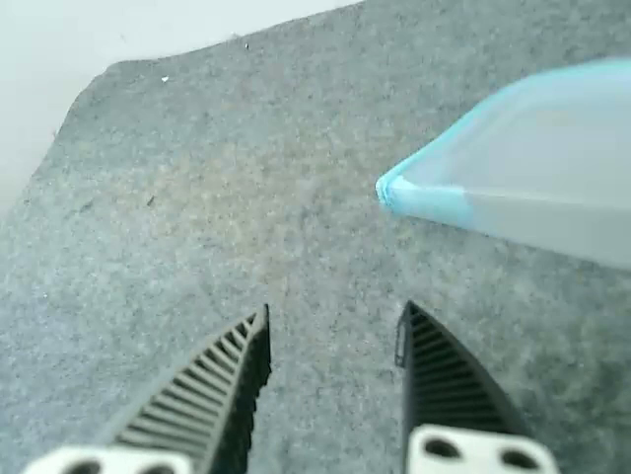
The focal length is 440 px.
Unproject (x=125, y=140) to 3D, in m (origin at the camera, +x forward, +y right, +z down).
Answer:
(0.393, -0.166, -0.087)

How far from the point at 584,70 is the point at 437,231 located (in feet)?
0.41

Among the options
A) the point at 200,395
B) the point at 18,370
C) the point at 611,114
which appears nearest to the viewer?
the point at 200,395

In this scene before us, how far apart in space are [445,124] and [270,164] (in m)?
0.12

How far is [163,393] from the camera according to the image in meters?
0.09

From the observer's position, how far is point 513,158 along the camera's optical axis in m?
0.24

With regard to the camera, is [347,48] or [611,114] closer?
[611,114]

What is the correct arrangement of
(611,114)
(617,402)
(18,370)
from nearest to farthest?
(617,402), (611,114), (18,370)

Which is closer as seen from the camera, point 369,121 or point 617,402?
point 617,402

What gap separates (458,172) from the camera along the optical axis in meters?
0.25

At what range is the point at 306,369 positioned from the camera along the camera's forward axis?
0.23 meters

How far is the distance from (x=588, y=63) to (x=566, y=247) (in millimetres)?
119

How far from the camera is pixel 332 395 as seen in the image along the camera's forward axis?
0.22 metres

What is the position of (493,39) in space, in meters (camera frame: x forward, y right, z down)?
(0.298, 0.119, -0.133)

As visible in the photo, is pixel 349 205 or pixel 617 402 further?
pixel 349 205

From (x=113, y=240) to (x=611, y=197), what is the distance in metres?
0.31

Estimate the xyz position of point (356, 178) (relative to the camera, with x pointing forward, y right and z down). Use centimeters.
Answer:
(27.2, 2.6, -3.7)

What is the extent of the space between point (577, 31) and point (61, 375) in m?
0.39

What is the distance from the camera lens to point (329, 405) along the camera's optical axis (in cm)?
21.6

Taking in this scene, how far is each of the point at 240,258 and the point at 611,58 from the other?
9.60 inches

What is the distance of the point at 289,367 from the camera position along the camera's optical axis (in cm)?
23.2

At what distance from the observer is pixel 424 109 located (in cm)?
28.2

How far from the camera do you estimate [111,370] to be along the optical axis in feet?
0.90
